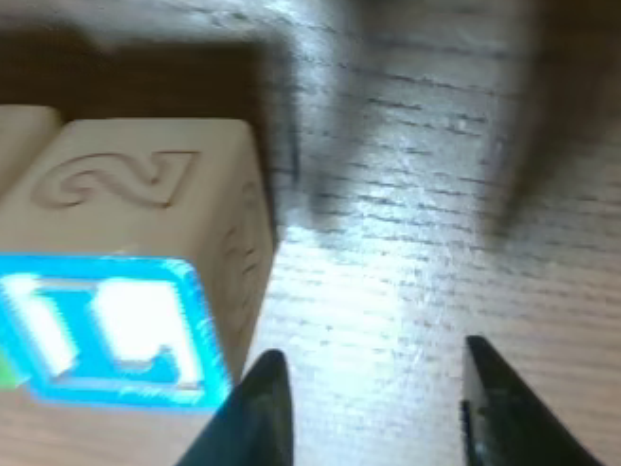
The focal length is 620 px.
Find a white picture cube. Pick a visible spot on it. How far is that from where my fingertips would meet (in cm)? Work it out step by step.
Where the fingertips would meet: at (356, 395), depth ~ 9.5 cm
White picture cube: at (112, 266), depth ~ 7.3 cm
Forward = object depth - fingertip depth = 7.3 - 9.5 = -2.2 cm
Right of the fingertips ~ -2.9 cm
Down from the fingertips ~ -2.3 cm
Distance = sqrt(forward**2 + right**2 + down**2) = sqrt((-2.2)**2 + (-2.9)**2 + (-2.3)**2) = 4.3 cm
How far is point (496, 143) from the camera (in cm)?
9.3
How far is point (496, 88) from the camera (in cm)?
8.7
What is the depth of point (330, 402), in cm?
13.7
